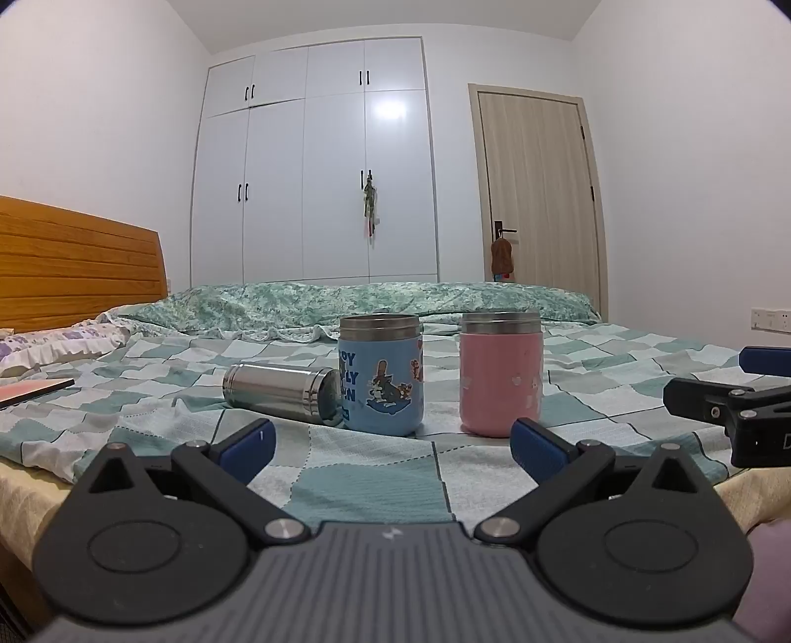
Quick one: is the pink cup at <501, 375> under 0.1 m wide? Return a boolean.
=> True
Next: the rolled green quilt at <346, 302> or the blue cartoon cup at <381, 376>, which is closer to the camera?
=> The blue cartoon cup
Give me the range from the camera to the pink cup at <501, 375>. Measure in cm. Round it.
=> Approximately 32 cm
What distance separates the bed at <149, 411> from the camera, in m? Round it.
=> Approximately 0.35 m
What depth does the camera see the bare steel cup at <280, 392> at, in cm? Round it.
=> Approximately 39 cm
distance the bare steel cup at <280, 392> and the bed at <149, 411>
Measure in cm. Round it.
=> Approximately 16 cm
